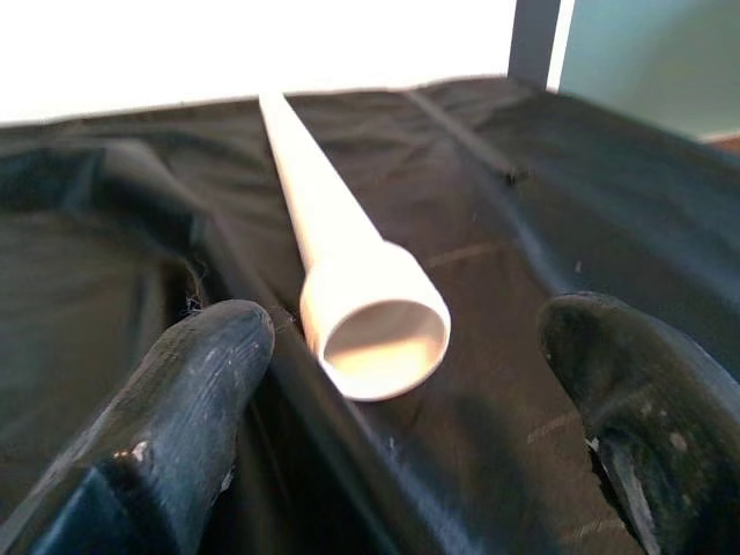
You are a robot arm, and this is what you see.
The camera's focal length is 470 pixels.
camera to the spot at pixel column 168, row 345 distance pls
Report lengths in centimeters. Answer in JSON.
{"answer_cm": 7.4}

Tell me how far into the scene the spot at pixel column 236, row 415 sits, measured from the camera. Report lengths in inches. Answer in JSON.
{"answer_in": 3.1}

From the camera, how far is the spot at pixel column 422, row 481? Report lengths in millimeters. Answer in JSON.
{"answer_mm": 110}

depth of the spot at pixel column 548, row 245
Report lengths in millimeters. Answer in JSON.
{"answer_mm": 203}

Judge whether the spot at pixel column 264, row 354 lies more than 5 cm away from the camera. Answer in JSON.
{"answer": true}

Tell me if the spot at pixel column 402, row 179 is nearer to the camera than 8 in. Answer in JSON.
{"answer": false}

